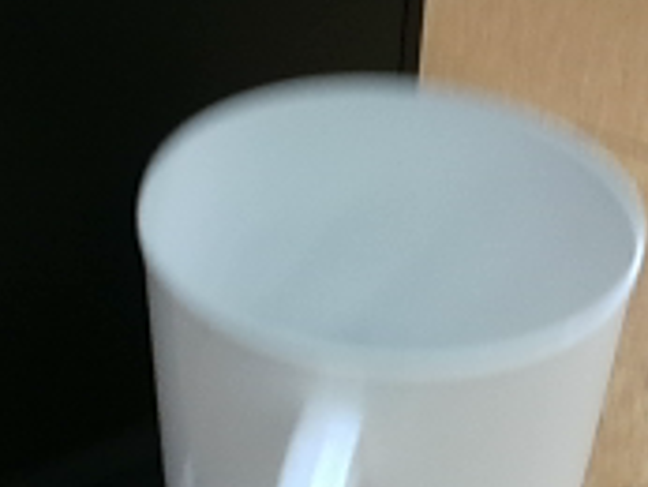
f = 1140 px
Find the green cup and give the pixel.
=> not visible
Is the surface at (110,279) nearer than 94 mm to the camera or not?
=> no
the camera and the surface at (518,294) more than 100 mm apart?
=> yes
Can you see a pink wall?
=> no
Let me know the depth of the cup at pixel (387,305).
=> 208 mm
